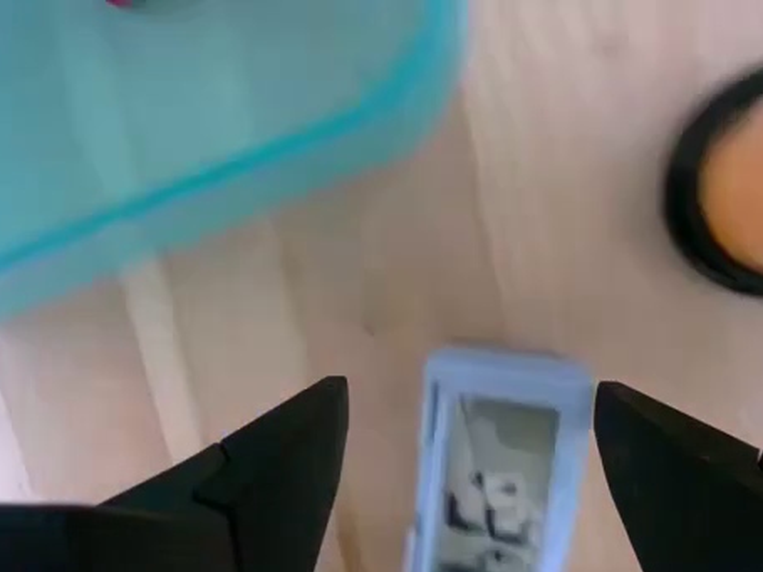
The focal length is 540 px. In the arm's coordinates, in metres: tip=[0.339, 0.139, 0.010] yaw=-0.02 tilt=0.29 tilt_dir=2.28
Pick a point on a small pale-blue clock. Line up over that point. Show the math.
Small pale-blue clock: at (485, 475)
Going straight down, the gripper lands at: (474, 388)
Gap right in the picture ≈ 0.002 m
Gap up in the picture ≈ -0.021 m
Picture right, in the arm's axes = (cos(yaw), sin(yaw)) = (cos(-0.02), sin(-0.02)) = (1.000, -0.020)
Picture up, in the arm's axes = (-sin(yaw), cos(yaw)) = (0.020, 1.000)
Move = gap right × picture right + gap up × picture up = 0.002 × (1.000, -0.020) + (-0.021) × (0.020, 1.000) = (0.002, -0.021) m
Target = tip + move = (0.339, 0.139) + (0.002, -0.021) = (0.341, 0.118) m
Distance to move = √(0.002² + (-0.021)²) = 0.021 m
Lined up before moving (within 0.02 m)? 0.021 ≥ 0.02, so no
